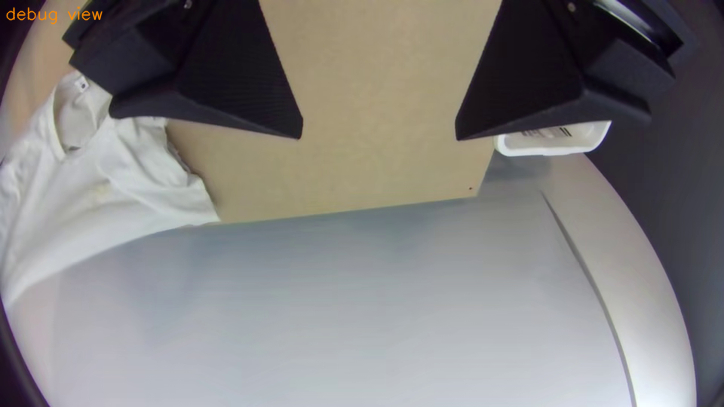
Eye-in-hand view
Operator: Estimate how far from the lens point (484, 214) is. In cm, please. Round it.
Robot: 69 centimeters
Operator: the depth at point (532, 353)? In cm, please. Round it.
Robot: 43 centimeters
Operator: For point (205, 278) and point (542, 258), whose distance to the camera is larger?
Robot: point (542, 258)
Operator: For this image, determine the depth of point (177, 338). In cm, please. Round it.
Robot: 39 centimeters
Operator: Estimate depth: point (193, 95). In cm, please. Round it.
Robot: 4 centimeters
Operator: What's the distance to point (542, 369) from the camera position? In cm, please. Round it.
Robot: 40 centimeters
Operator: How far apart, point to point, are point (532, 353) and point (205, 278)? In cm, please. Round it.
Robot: 78 centimeters
